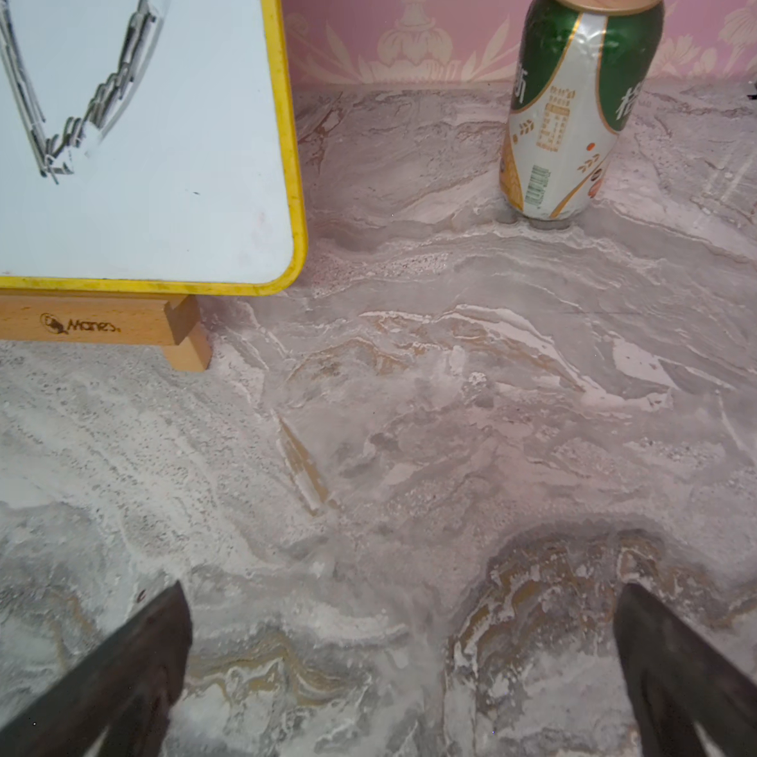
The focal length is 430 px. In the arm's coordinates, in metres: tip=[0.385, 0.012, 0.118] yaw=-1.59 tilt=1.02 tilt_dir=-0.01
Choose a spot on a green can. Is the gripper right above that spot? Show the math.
Green can: pixel (590, 36)
Spot straight below the gripper: (404, 631)
Error right in the image ≈ 0.087 m
Error up in the image ≈ 0.213 m
Image right, in the arm's axes = (cos(yaw), sin(yaw)) = (cos(-1.59), sin(-1.59)) = (-0.019, -1.000)
Image up, in the arm's axes = (-sin(yaw), cos(yaw)) = (1.000, -0.019)
Move = error right × image right + error up × image up = 0.087 × (-0.019, -1.000) + 0.213 × (1.000, -0.019) = (0.211, -0.091) m
Goal = tip + move = (0.385, 0.012) + (0.211, -0.091) = (0.596, -0.079) m
Length of the move = √(0.211² + (-0.091)²) = 0.230 m
Lined up (within 0.02 m)? 0.230 ≥ 0.02, so no
